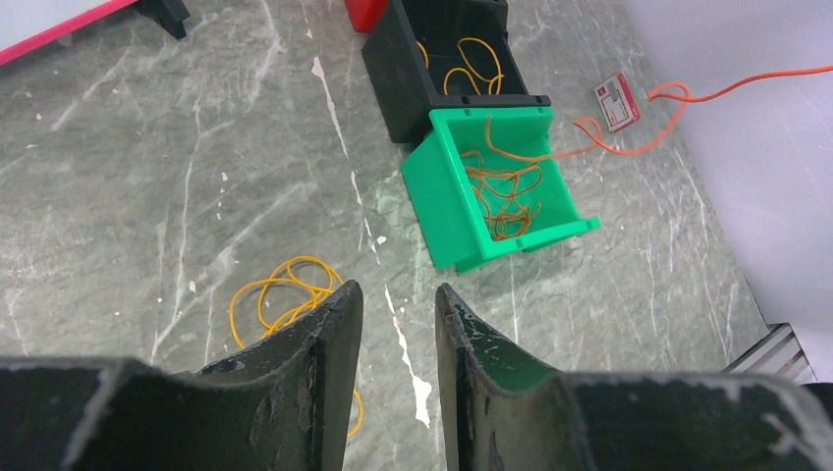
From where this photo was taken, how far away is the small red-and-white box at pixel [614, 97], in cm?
The camera is 56.9 cm from the small red-and-white box at pixel [614, 97].
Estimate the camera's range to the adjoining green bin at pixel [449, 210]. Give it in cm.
It's about 33.4 cm away.
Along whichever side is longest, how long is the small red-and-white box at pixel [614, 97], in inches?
About 2.8 in.
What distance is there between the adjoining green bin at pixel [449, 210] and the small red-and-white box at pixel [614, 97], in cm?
Looks like 37.7 cm.
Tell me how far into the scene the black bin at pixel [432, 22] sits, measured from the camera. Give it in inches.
The depth is 15.6 in.
